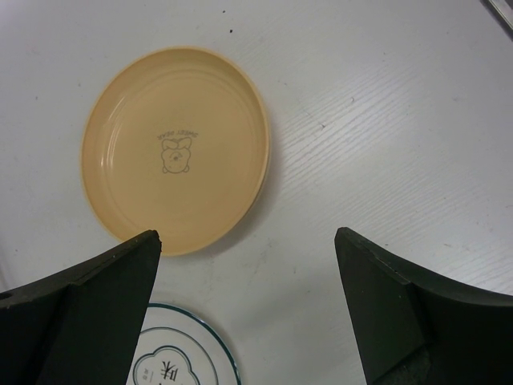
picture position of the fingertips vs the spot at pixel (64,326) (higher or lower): higher
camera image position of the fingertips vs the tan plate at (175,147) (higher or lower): lower
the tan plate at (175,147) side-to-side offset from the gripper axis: 8 centimetres to the left
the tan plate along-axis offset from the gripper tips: 16 centimetres
